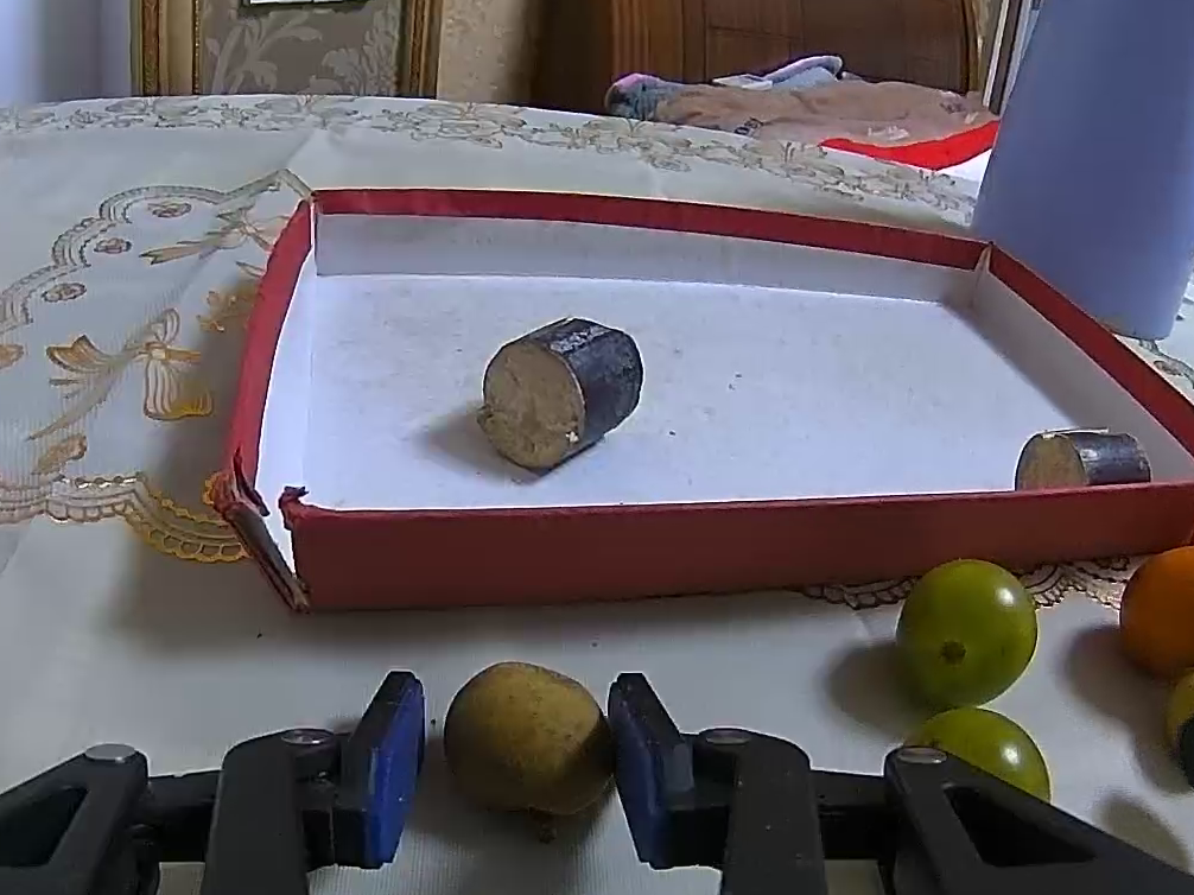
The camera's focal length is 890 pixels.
With one ping from a sonar on the camera, would it pick up the echo off the dark cylindrical fruit chunk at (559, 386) after the one off the small round yellow-brown fruit at (526, 740)? Answer: Yes
Excluding the object nearer the right edge of the view, which one remains, the dark cylindrical fruit chunk or the orange fruit at (1192, 605)? Answer: The dark cylindrical fruit chunk
If a robot told to pick up whichever of the orange fruit at (1192, 605) or the dark cylindrical fruit chunk is on the left grabbed the wrong one, which did it grab? Answer: The orange fruit
Would a stick that only spans the distance from the camera to the dark cylindrical fruit chunk be long enough to touch the small round yellow-brown fruit at (526, 740) from the camera? Answer: Yes
If you slide a sheet of paper down over the printed photo from its top edge, which of the orange fruit at (1192, 605) or the dark cylindrical fruit chunk gets hidden first? Answer: The dark cylindrical fruit chunk
Is it true that the part of the red-rimmed white cardboard tray at (843, 386) is anywhere but the right half of the image? Answer: No
